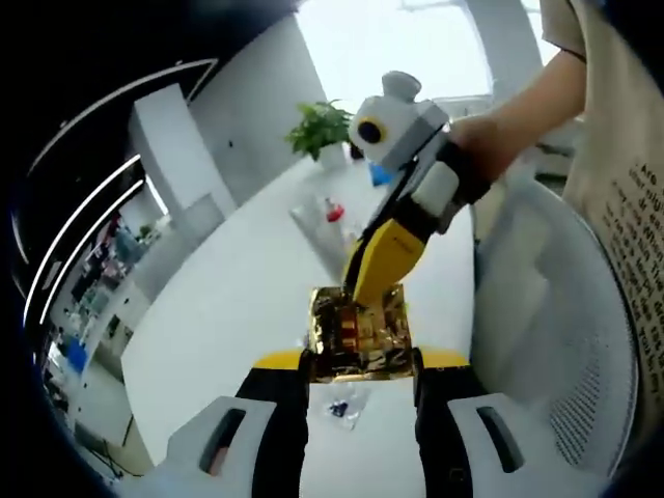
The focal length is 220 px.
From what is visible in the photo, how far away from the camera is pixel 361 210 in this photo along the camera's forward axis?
0.602 m

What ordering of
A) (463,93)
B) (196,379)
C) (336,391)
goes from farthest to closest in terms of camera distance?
1. (463,93)
2. (196,379)
3. (336,391)

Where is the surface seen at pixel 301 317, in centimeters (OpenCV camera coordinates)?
(-9.5, 11.2, 37.5)

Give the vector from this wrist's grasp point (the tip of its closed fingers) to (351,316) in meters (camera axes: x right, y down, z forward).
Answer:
(0.001, -0.012, 0.010)

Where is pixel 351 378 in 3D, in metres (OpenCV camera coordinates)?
(-0.002, 0.071, 0.114)

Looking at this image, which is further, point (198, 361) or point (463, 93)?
point (463, 93)

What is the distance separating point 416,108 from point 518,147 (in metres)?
0.095

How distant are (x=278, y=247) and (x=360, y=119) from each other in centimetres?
49.7

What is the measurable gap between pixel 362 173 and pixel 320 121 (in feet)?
1.120

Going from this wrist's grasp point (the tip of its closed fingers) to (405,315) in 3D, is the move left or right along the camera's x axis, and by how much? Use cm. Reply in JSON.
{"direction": "right", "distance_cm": 3.5}

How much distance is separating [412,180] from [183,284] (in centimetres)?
91.0

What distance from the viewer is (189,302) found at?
0.555 meters

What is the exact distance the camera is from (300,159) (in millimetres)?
2486

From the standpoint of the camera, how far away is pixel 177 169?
5.860ft

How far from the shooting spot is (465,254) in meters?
0.357

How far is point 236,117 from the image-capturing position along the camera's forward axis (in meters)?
2.216

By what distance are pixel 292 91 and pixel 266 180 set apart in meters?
1.301

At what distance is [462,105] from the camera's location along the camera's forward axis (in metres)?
1.504

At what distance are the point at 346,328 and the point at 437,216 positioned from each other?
0.293 ft

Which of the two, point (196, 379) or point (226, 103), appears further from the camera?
point (226, 103)

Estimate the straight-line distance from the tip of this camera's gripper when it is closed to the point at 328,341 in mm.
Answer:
13

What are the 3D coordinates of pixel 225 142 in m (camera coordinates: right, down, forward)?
(-1.874, -1.641, 2.489)

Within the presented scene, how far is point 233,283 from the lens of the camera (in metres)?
0.538

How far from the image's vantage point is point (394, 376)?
0.370 feet

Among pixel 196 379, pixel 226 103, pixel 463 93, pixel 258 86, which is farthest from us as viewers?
pixel 226 103

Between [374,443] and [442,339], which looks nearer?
[374,443]

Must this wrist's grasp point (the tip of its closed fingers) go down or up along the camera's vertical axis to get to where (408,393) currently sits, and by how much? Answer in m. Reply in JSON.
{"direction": "down", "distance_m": 0.117}
